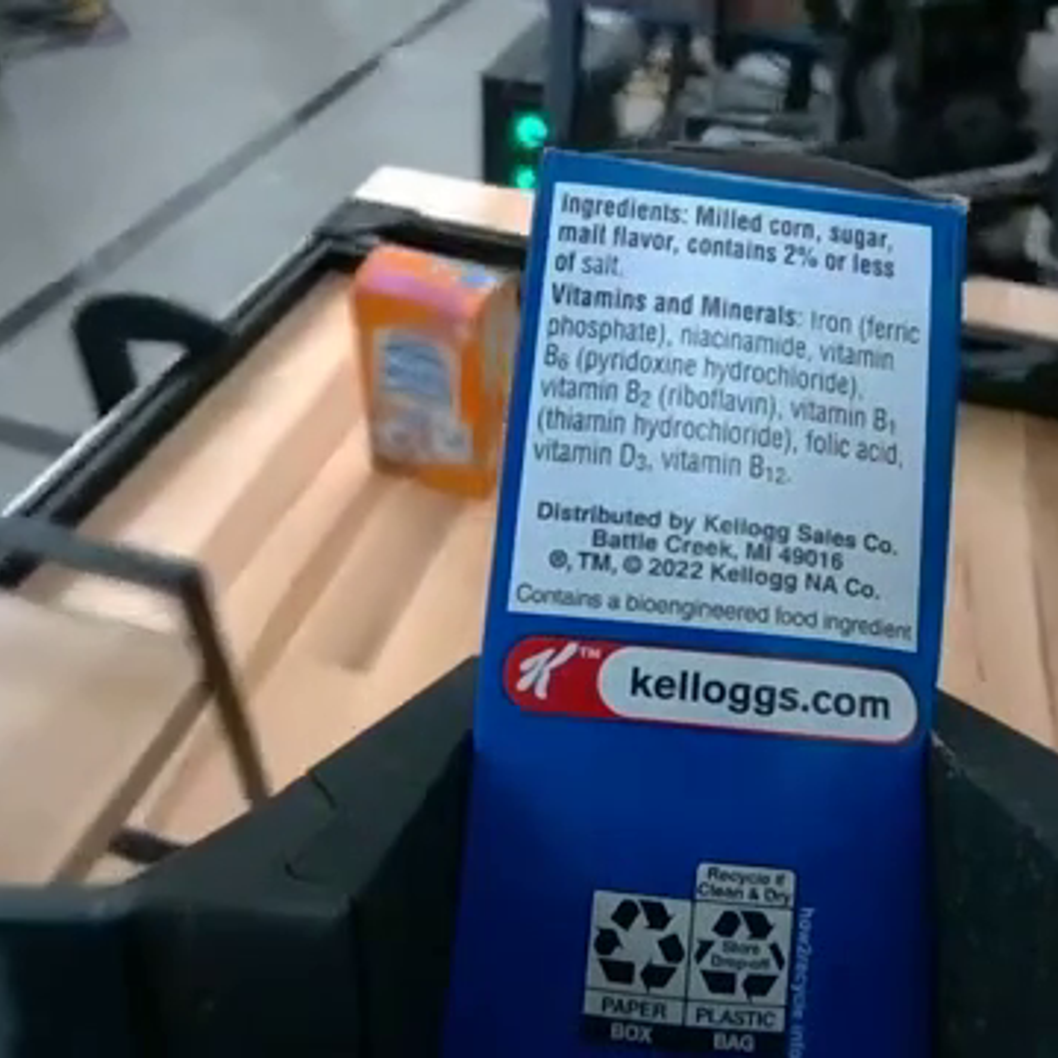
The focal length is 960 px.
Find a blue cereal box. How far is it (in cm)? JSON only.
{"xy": [697, 877], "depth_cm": 8.2}
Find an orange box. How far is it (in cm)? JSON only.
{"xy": [436, 307], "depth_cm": 45.8}
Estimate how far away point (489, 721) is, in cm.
8.4
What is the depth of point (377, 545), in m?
0.51
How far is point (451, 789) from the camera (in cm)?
7.9
